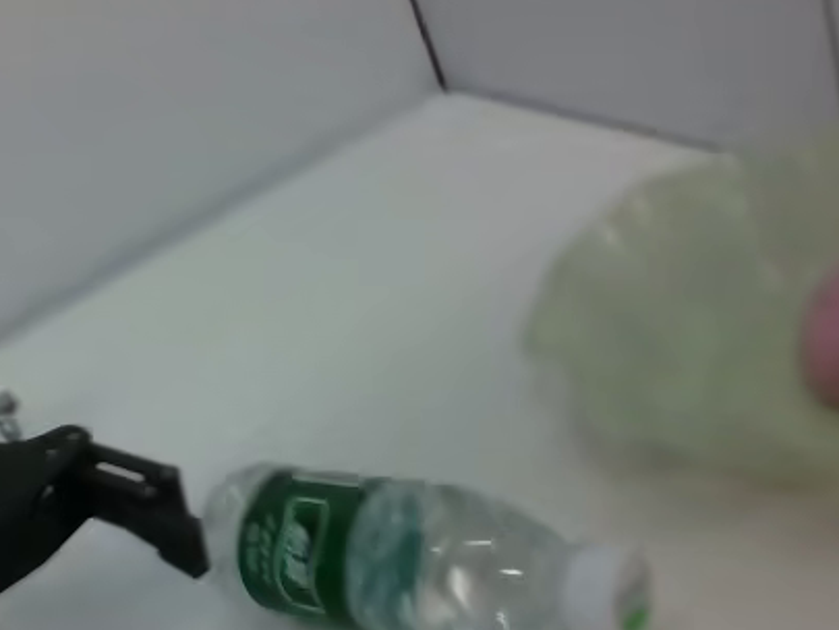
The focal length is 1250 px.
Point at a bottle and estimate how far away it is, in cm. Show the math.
Location: (411, 560)
Edges: (226, 542), (652, 595)
Size in pixels = √((652 − 226)² + (595 − 542)²) = 429 px
Actual size ≈ 16.0 cm
Distance from the camera = focal length × actual size ÷ size in pixels = 1250 × 16.0 ÷ 429 = 46.6 cm
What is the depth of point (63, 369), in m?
0.817
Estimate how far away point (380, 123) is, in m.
0.957
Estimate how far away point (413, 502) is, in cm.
45.3
